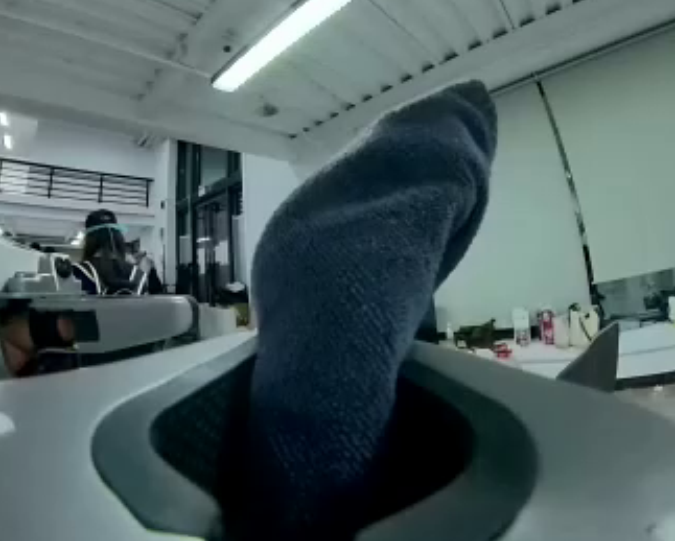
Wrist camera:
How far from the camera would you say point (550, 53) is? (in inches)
75.3 inches
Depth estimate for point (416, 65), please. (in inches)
98.5 inches
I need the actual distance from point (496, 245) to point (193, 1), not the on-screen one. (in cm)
310.3 centimetres
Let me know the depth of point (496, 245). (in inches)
108.0 inches
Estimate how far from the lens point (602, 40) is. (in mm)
1680 millimetres
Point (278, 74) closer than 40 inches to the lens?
no
